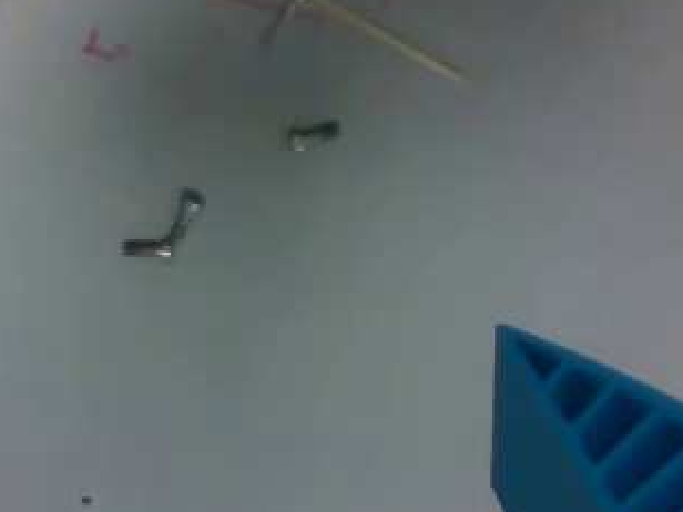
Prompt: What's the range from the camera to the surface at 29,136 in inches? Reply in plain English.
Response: From the lens, the surface at 29,136 is about 14.9 inches away.

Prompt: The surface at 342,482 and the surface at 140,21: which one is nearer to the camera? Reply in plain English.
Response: Between the surface at 342,482 and the surface at 140,21, the one that comes first in depth is the surface at 140,21.

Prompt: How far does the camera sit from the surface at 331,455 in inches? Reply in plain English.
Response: From the look of it, the surface at 331,455 is 16.7 inches from the camera.

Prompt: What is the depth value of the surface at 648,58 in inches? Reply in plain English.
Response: The surface at 648,58 is at a depth of 15.3 inches.

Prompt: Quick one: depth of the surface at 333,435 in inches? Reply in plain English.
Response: The distance from the camera to the surface at 333,435 is 16.6 inches.

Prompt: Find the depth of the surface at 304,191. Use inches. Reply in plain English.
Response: The z-distance from the camera to the surface at 304,191 is 15.4 inches.

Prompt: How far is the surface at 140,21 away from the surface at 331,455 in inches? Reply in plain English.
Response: Measured point to point, the surface at 140,21 and the surface at 331,455 are 5.9 inches apart.

